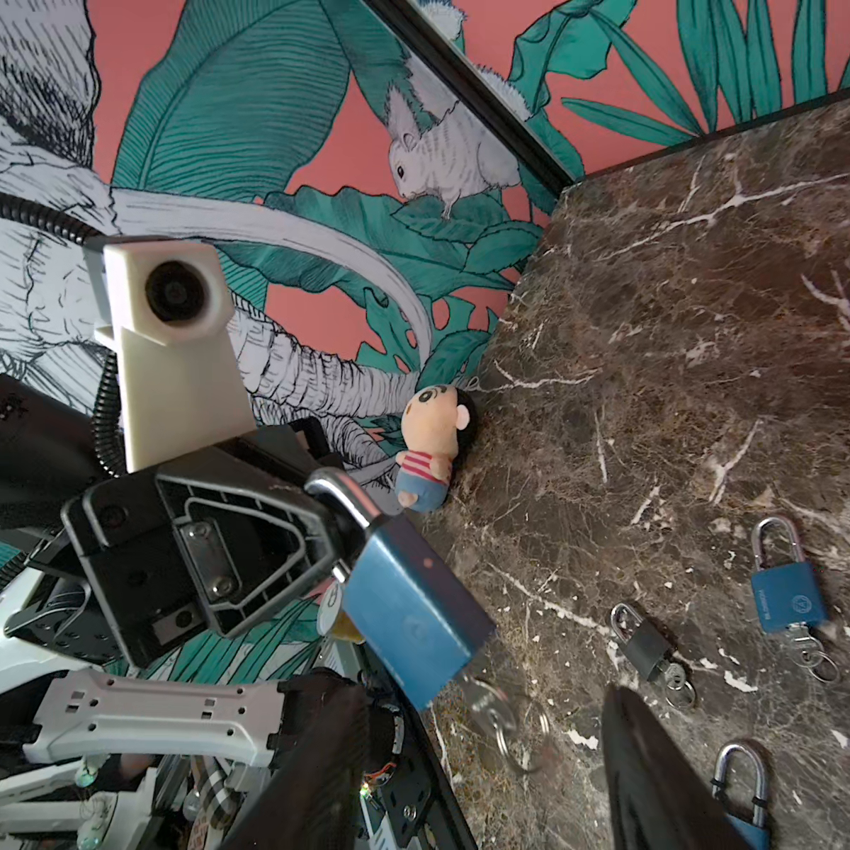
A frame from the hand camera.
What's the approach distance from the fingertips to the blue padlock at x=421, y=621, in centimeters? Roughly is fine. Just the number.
3
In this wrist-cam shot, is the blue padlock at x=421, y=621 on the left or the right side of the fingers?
left
